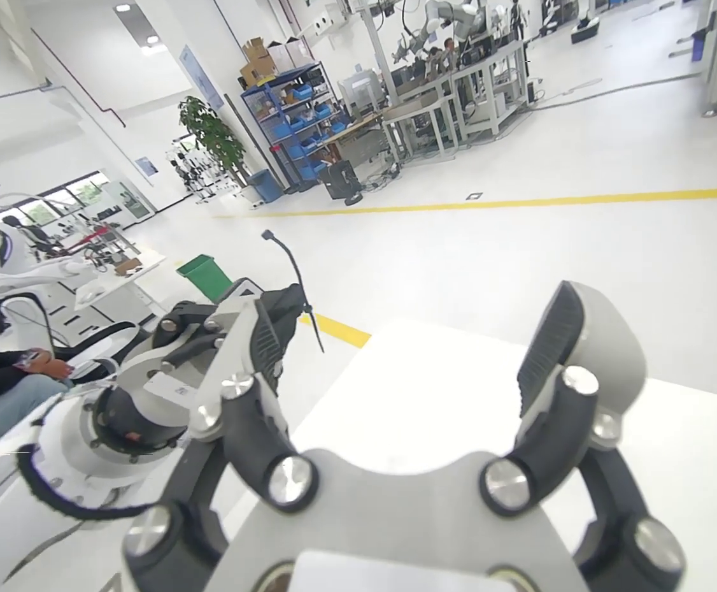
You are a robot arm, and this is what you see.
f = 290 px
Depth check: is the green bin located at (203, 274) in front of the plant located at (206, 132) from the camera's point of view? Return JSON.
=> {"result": true}
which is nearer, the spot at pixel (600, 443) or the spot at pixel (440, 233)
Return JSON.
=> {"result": "spot at pixel (600, 443)"}
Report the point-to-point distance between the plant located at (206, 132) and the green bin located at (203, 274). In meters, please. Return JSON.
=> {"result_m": 3.79}
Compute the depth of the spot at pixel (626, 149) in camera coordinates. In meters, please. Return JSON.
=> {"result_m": 1.77}
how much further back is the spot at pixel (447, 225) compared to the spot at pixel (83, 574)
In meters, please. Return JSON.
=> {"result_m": 0.80}
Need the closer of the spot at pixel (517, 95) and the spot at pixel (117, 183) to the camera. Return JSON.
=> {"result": "spot at pixel (517, 95)"}
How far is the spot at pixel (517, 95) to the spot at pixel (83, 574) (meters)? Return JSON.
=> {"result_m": 5.44}
